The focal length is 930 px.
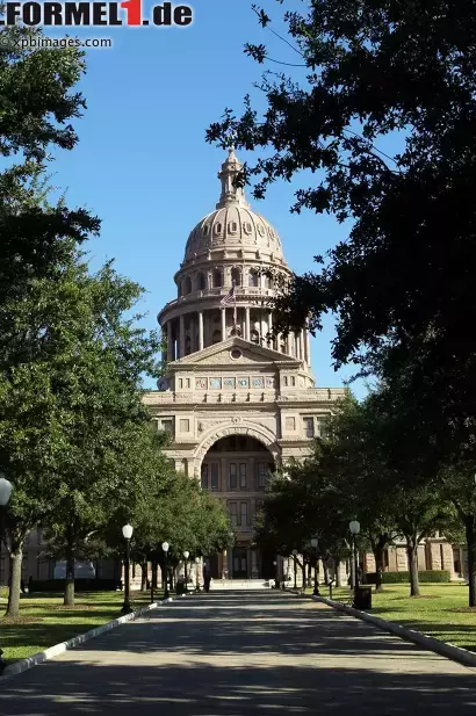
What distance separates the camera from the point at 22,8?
21423mm

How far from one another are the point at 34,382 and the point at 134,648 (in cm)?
753

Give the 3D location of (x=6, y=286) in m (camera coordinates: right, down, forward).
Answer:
(-4.37, -1.36, 17.50)

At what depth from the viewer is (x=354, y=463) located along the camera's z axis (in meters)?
36.9

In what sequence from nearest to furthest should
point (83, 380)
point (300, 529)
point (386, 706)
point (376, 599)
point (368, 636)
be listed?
point (386, 706), point (368, 636), point (83, 380), point (376, 599), point (300, 529)

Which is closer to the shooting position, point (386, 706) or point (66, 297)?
point (386, 706)

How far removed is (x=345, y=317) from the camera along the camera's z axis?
13649 mm

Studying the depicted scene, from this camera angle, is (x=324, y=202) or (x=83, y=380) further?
(x=83, y=380)

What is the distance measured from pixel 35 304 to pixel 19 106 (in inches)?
431

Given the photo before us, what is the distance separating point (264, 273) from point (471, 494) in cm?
2211

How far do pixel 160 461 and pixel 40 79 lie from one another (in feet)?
133

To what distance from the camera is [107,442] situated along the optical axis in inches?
1261

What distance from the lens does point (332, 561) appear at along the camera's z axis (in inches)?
3013

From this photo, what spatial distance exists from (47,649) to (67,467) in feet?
35.6

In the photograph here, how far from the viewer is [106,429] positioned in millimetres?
31412

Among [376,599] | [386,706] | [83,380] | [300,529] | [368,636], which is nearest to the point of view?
[386,706]

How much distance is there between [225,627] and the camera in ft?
93.4

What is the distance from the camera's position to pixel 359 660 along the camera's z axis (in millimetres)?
17411

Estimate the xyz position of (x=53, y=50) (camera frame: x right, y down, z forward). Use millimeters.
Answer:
(-3244, -5423, 16350)

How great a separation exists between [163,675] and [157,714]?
4.19 metres

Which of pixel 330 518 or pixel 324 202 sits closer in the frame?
pixel 324 202

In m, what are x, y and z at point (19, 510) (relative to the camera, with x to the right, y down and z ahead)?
(-7.44, 5.17, 31.50)

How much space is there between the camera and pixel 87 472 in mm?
31501
